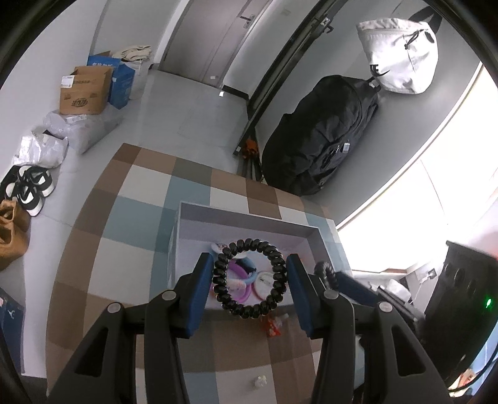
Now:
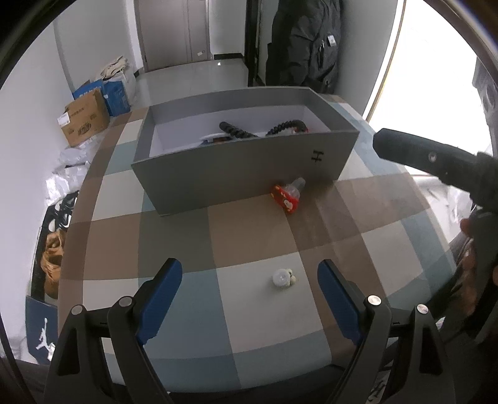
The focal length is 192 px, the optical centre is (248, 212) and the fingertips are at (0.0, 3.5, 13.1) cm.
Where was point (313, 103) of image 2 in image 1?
[312, 237]
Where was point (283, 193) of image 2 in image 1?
[272, 325]
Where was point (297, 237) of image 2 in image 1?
[272, 353]
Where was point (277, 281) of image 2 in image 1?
[258, 385]
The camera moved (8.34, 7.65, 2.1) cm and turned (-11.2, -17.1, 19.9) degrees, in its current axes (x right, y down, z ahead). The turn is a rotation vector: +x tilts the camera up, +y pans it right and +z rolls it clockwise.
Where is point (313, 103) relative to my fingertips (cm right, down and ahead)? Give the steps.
Same point in image 1: (312, 237)
Lens distortion: large, but it has little effect on this depth
With the camera's turn undone = (312, 237) rotated by (11.2, 17.1, -19.9) degrees = (384, 162)
Disparity in x = 384 - 313 = 71 px
Pixels from centre = 384 - 248 = 136 px
Depth = (focal length · move right - pixels from centre · move ahead) / disparity = (192 · 8.34 - 136 · 2.1) / 71 = (1601.28 - 285.6) / 71 = 1315.68 / 71 = 18.5 cm
Right of the camera ≈ 7.4 cm
Down from the camera ≈ -12.4 cm
From the fingertips = (right, down, depth) - fingertips = (7.4, -12.4, 18.5) - (0.0, 3.5, 13.1) = (7.4, -15.9, 5.4) cm
Between the fingers? no
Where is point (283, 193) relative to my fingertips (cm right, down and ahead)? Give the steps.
Same point in image 1: (272, 325)
Lens distortion: too large to triangulate
Depth ≈ 15.4 cm
Right of the camera = (x - centre x) · depth / focal length = (283 - 248) · 15.4 / 192 = 2.8 cm
Down from the camera = (y - centre y) · depth / focal length = (193 - 212) · 15.4 / 192 = -1.5 cm
From the fingertips = (right, down, depth) - fingertips = (2.8, -1.5, 15.4) - (0.0, 3.5, 13.1) = (2.8, -5.0, 2.3) cm
Between the fingers? no
